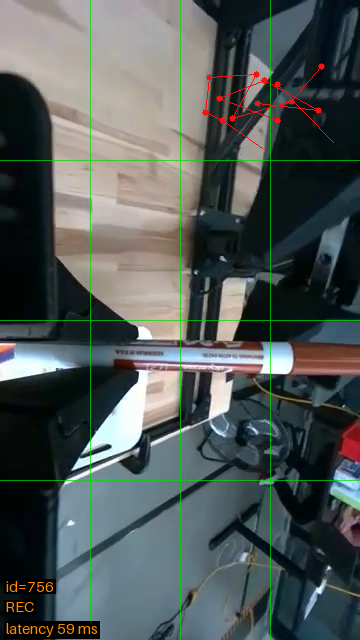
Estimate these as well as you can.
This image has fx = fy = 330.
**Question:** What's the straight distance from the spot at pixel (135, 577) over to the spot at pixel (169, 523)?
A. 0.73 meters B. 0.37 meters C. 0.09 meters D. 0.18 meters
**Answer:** B

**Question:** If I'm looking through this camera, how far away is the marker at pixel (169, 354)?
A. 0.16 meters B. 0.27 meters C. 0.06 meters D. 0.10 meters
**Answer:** D

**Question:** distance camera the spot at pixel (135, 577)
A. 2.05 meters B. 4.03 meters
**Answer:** A

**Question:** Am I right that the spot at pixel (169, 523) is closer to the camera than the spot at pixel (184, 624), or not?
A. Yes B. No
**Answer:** A

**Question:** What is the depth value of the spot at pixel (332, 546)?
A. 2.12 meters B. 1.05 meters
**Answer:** A

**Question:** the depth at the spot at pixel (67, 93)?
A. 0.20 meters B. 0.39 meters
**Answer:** B

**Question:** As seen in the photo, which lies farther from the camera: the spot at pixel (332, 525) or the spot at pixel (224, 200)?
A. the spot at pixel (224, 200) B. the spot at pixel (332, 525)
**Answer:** B

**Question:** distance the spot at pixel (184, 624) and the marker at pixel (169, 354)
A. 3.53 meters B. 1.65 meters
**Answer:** A

